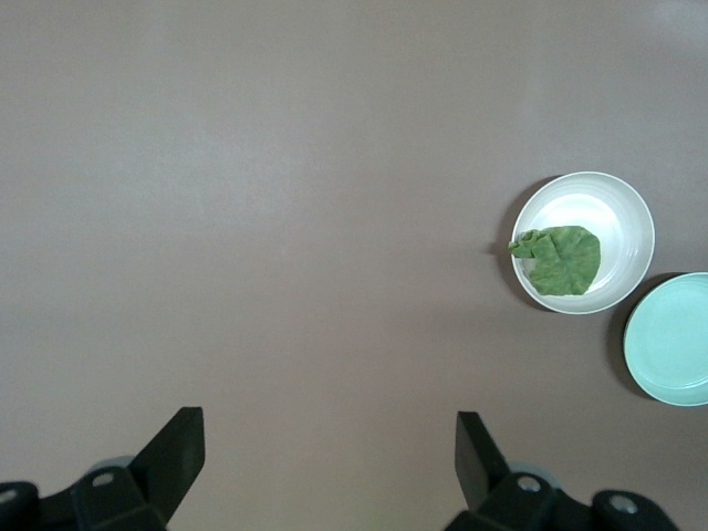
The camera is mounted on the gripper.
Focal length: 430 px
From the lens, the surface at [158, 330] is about 63.4 centimetres away.
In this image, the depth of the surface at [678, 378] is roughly 63.4 centimetres.
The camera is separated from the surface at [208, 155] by 59.7 centimetres.
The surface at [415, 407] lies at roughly 65.0 centimetres from the camera.
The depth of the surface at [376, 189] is 60.3 centimetres.
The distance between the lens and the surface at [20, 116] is 59.1 centimetres.
